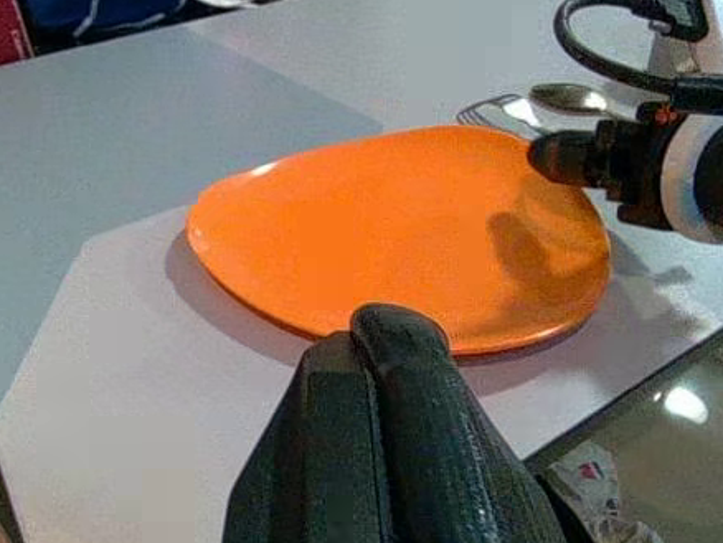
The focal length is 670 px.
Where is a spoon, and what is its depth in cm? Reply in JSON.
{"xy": [567, 98], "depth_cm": 52.6}
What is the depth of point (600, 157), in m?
0.330
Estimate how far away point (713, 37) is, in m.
0.271
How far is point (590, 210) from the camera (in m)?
0.370
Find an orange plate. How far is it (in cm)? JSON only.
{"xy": [434, 221], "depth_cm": 38.7}
